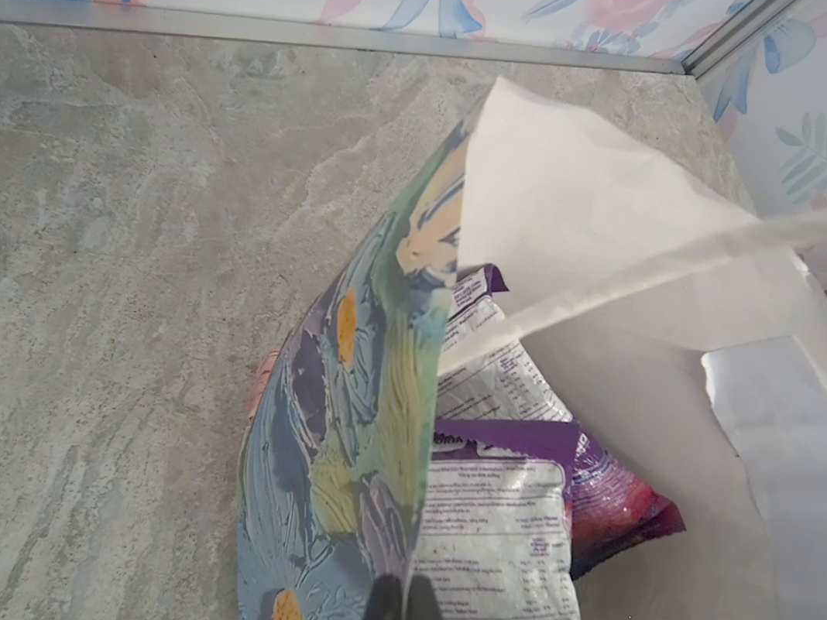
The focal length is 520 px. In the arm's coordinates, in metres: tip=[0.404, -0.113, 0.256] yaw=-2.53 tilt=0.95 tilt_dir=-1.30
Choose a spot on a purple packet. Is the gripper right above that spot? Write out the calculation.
Purple packet: pixel (495, 522)
Where the gripper would land: (295, 581)
Offset right in the picture ~ 0.058 m
Offset up in the picture ~ 0.015 m
Picture right, in the arm's axes = (cos(yaw), sin(yaw)) = (cos(-2.53), sin(-2.53)) = (-0.819, -0.574)
Picture up, in the arm's axes = (-sin(yaw), cos(yaw)) = (0.574, -0.819)
Move = offset right * picture right + offset up * picture up = 0.058 * (-0.819, -0.574) + 0.015 * (0.574, -0.819) = (-0.039, -0.046) m
New position = tip + move = (0.404, -0.113) + (-0.039, -0.046) = (0.365, -0.159) m
Distance to move = sqrt((-0.039)**2 + (-0.046)**2) = 0.060 m
Lined up (within 0.02 m)? 0.060 >= 0.02, so no
